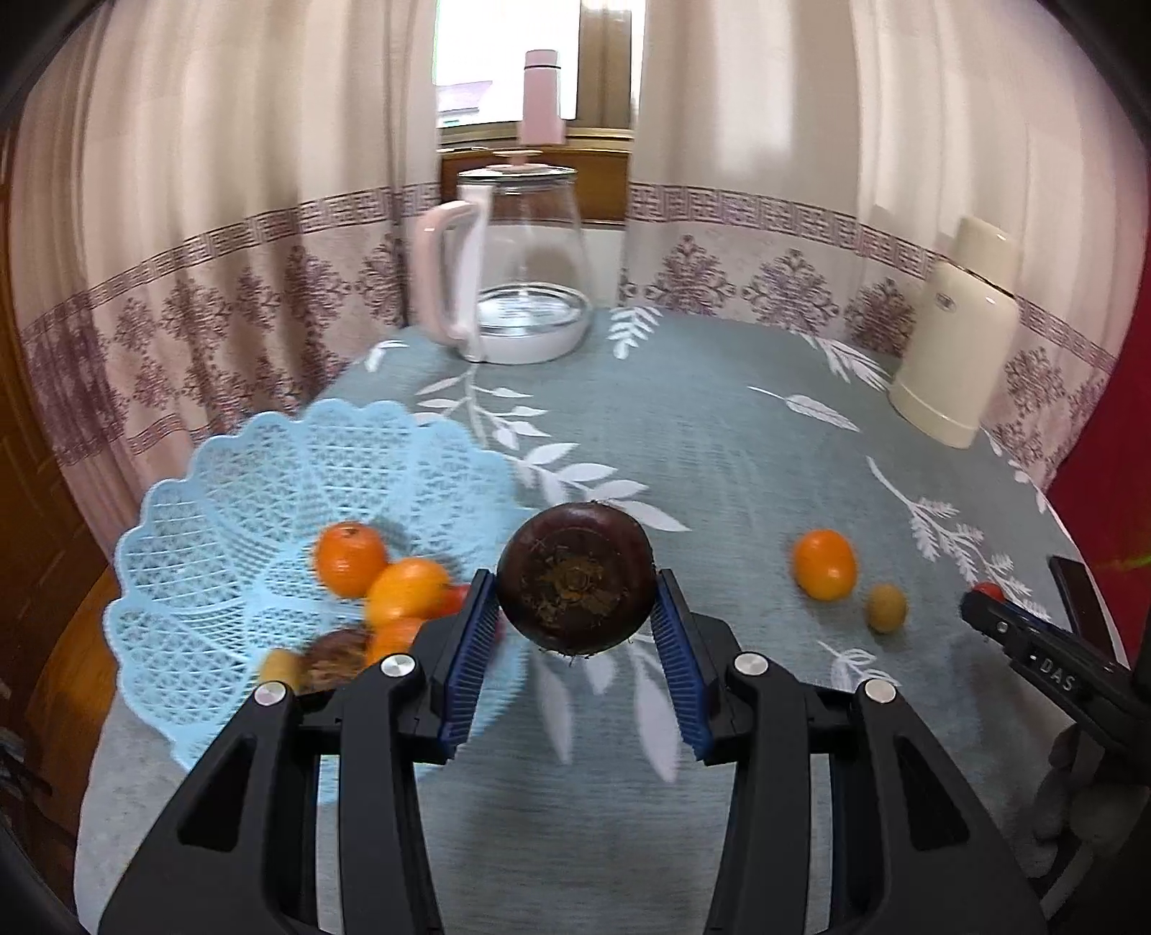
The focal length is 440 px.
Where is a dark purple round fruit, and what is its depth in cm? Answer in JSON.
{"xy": [576, 576], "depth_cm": 10.9}
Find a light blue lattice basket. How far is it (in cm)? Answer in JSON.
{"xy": [216, 518], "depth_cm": 19.1}
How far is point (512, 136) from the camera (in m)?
0.562
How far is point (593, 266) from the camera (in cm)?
59.0
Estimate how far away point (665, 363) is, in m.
0.423
